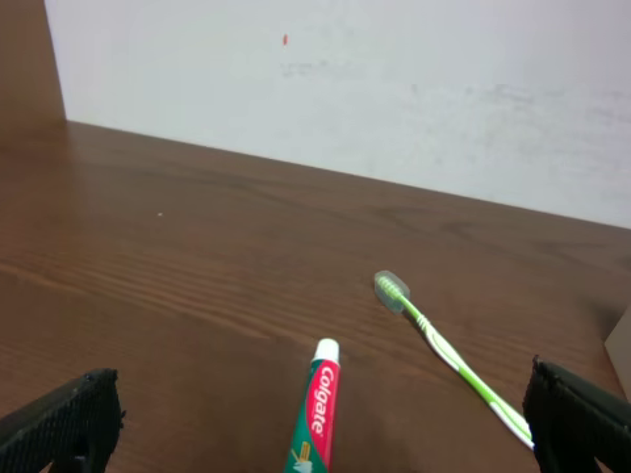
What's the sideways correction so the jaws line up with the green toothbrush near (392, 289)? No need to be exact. right: 7 centimetres
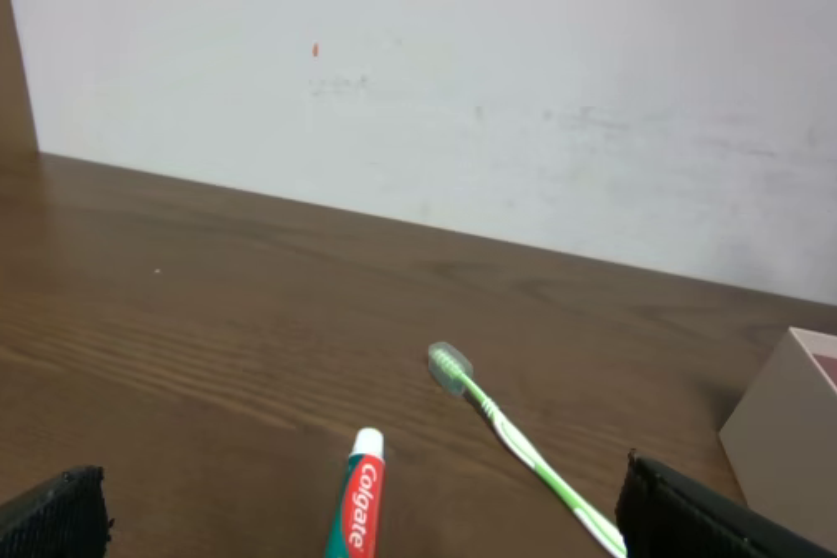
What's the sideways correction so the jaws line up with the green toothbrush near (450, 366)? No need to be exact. right: 7 centimetres
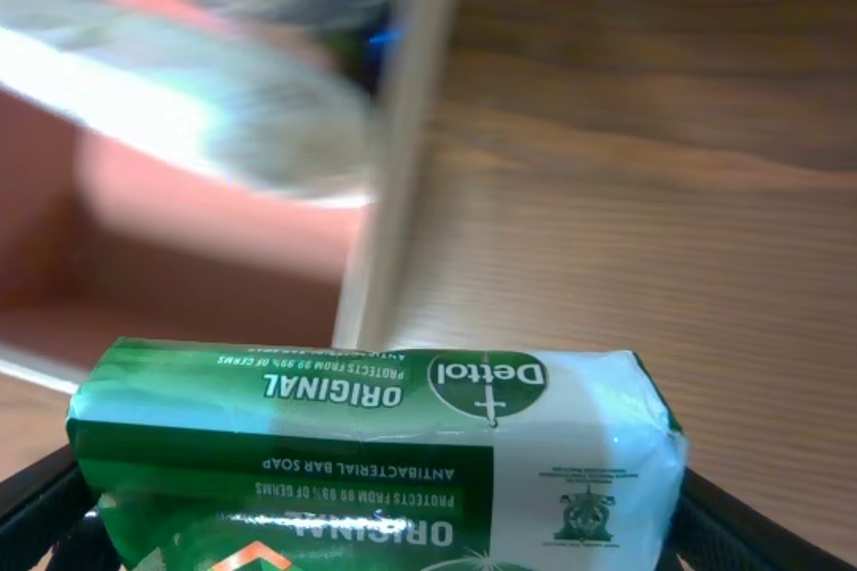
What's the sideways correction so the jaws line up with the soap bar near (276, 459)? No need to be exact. left: 1 centimetre
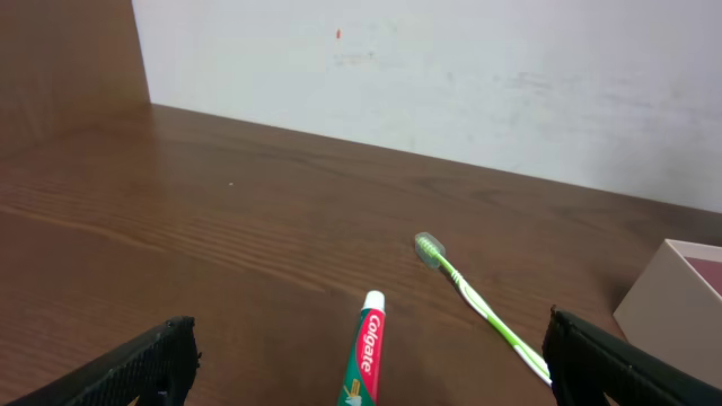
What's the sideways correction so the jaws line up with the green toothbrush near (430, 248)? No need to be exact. right: 7 centimetres
